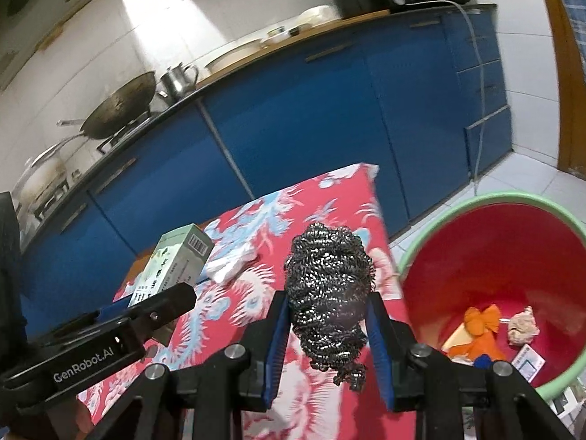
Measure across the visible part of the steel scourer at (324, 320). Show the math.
Physical size: about 6.7 cm
Edges: (320, 371), (333, 227)
Size in pixels = sqrt((333 - 320)^2 + (371 - 227)^2) = 145 px
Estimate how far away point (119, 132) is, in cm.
67.1
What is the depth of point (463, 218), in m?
0.314
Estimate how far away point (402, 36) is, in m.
0.687
